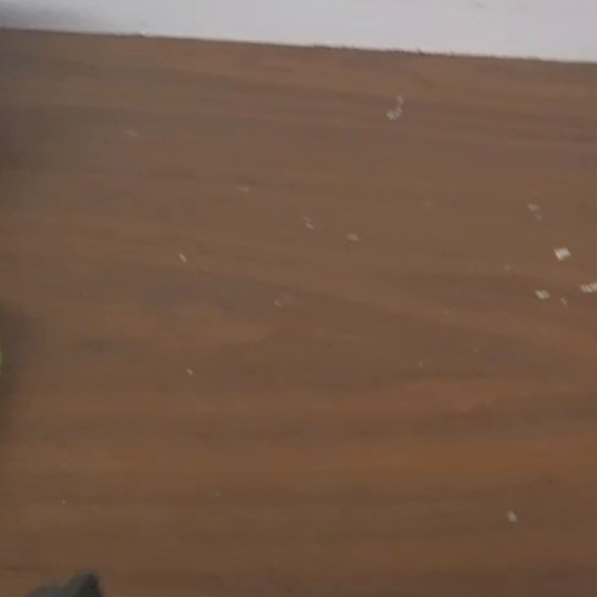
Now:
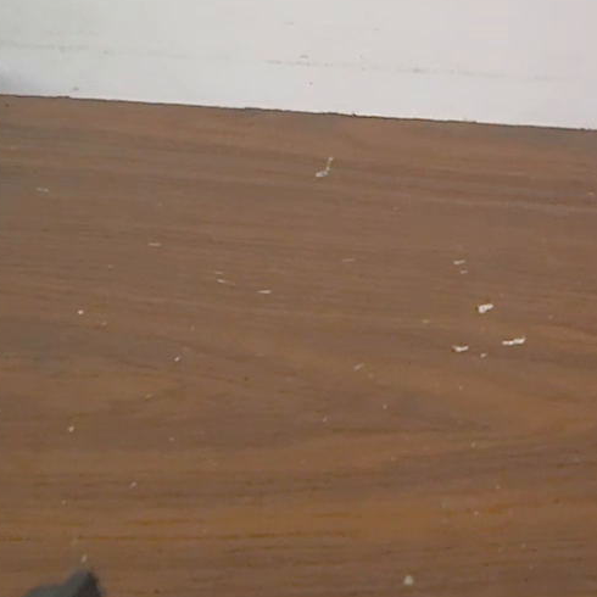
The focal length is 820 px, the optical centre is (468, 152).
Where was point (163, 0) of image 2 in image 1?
out of view
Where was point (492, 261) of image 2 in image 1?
[565, 205]
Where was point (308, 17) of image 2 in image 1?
out of view
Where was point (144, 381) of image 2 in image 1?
[249, 327]
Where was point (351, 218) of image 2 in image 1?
[425, 161]
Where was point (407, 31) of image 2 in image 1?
out of view
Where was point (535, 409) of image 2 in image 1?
out of view
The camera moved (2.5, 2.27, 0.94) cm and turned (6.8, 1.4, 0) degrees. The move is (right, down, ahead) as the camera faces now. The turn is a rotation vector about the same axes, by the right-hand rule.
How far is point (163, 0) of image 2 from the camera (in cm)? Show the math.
Same point in image 1: out of view, so can't triangulate
Depth by eye ≈ 45.7 cm
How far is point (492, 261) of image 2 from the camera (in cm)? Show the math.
Same point in image 1: (565, 205)
Lens distortion: small, but non-square pixels can throw off triangulation
Depth by eye ≈ 36.8 cm
